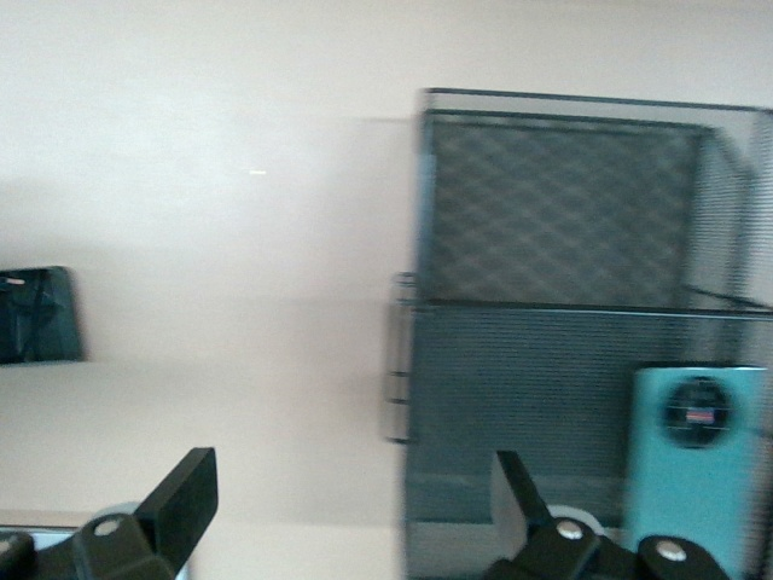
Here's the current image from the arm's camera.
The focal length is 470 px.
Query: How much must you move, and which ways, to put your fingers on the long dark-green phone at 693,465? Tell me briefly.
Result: 0.194 meters right, 0.057 meters down and 0.106 meters forward to get there.
